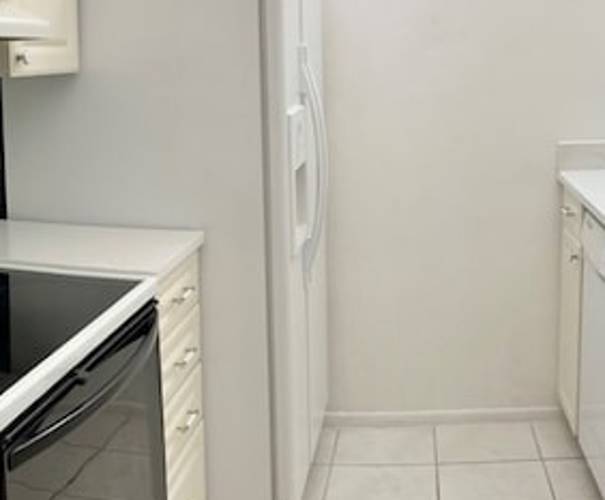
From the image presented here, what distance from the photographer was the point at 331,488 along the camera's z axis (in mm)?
3103

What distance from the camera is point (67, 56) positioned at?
2406mm

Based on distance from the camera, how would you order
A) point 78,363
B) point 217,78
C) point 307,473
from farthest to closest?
point 307,473
point 217,78
point 78,363

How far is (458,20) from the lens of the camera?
11.0ft

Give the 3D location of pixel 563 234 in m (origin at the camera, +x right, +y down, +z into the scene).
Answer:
(0.90, -0.05, 3.41)

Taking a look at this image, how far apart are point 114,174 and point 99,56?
31 centimetres

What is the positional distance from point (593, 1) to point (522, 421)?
1515mm

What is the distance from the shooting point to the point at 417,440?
3465 millimetres

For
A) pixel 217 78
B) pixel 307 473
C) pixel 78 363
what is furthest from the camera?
pixel 307 473

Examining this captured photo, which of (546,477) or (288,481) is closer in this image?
(288,481)

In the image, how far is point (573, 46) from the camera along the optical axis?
3.35m

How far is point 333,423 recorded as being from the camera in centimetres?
358

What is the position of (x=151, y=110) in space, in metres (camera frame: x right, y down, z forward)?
(-0.40, -0.37, 2.47)

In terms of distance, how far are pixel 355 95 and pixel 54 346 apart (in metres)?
1.96

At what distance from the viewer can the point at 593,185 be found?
122 inches

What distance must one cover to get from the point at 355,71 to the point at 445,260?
754 mm

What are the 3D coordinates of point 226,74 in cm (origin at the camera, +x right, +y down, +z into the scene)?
(-20, -45, 242)

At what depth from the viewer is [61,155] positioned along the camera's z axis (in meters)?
2.55

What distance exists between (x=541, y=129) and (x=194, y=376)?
163 centimetres

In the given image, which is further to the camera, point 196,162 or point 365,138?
point 365,138

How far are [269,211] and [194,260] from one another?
232 mm

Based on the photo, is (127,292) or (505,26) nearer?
(127,292)

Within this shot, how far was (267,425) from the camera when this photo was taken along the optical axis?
2577mm
